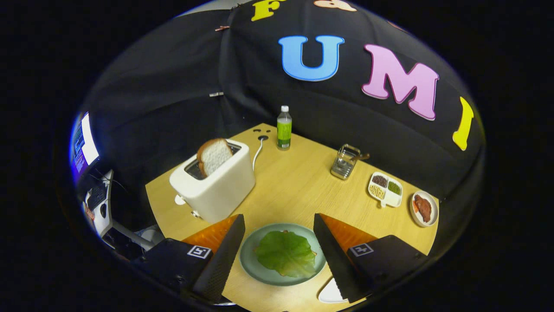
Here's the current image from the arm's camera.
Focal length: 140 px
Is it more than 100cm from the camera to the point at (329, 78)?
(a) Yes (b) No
b
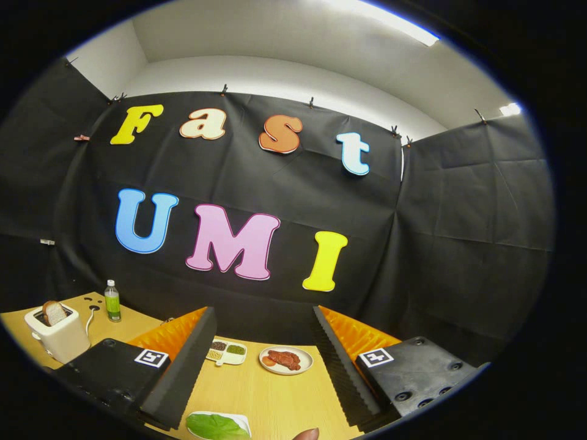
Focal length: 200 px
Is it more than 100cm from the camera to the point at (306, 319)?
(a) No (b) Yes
a
